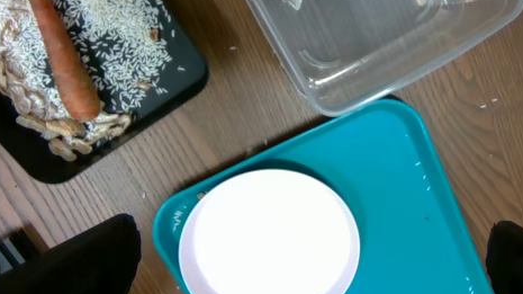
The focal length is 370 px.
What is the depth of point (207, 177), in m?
0.372
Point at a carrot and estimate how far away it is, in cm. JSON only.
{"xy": [62, 50], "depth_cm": 30.9}
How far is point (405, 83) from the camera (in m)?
0.350
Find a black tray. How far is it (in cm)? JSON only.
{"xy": [169, 71], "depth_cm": 34.2}
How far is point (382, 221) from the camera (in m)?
0.409
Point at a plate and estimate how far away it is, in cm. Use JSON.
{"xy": [270, 241], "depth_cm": 38.3}
